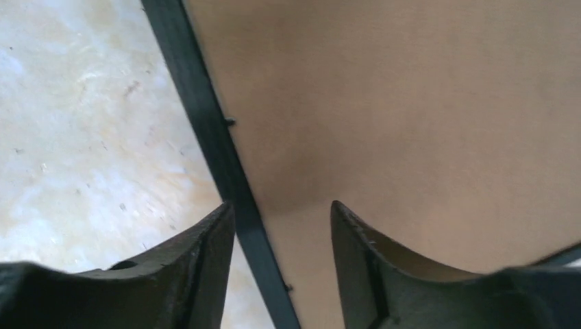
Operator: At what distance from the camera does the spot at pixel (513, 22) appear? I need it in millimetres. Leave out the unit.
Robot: 172
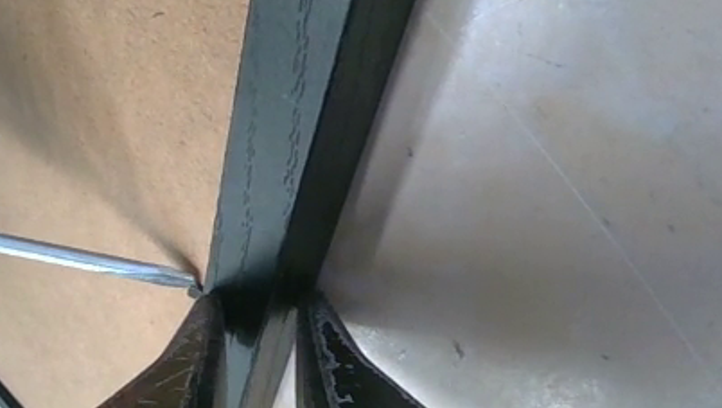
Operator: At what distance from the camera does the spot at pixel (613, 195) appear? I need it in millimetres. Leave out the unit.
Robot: 96
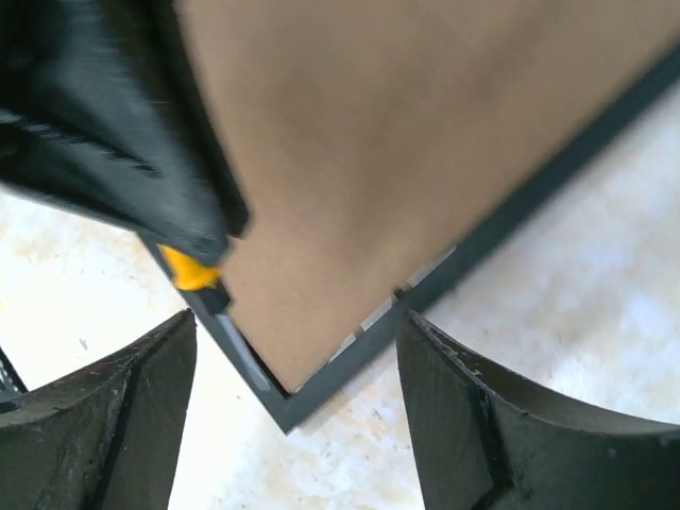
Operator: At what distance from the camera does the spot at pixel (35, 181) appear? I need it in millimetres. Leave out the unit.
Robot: 138
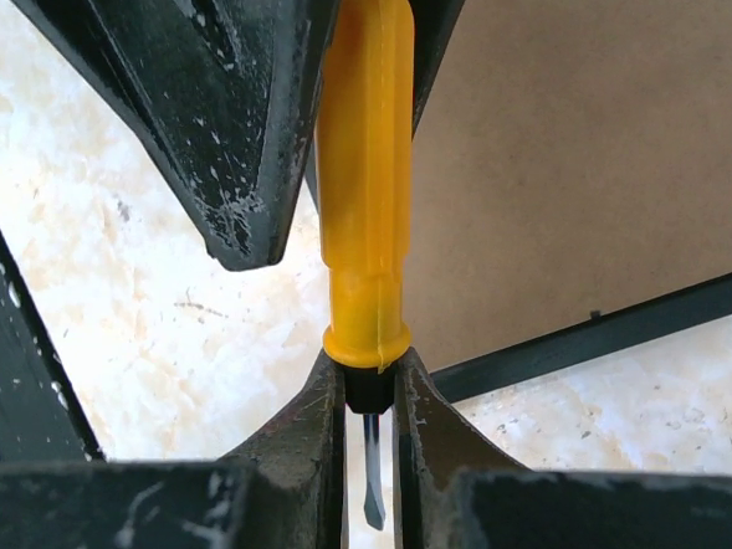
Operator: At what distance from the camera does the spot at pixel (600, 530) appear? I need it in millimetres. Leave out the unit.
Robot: 30
